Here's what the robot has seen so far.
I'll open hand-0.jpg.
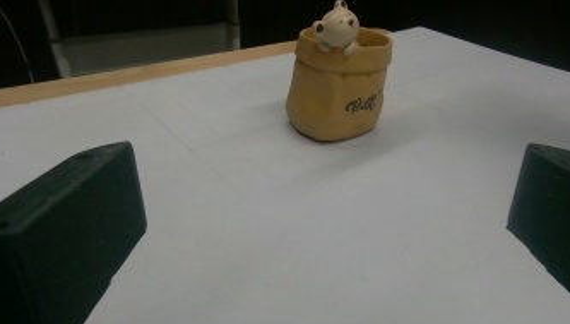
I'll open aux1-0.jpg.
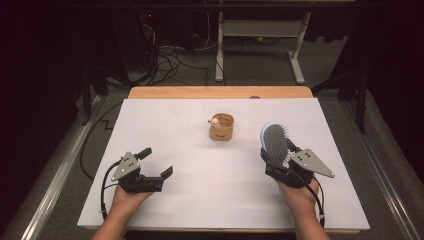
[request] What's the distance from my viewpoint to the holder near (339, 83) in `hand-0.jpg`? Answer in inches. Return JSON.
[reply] {"estimate_in": 11.1}
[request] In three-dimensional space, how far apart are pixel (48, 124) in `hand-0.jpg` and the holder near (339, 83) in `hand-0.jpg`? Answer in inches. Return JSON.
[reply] {"estimate_in": 9.3}
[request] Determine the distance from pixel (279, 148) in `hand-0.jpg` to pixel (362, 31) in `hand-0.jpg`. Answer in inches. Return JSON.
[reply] {"estimate_in": 5.0}
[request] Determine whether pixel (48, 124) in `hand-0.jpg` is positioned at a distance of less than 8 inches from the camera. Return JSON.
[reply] {"estimate": false}
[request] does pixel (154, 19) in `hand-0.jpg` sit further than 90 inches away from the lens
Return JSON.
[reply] {"estimate": false}
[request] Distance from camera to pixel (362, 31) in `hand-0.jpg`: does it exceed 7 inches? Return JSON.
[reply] {"estimate": true}
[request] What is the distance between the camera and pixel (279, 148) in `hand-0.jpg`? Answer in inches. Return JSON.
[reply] {"estimate_in": 11.8}
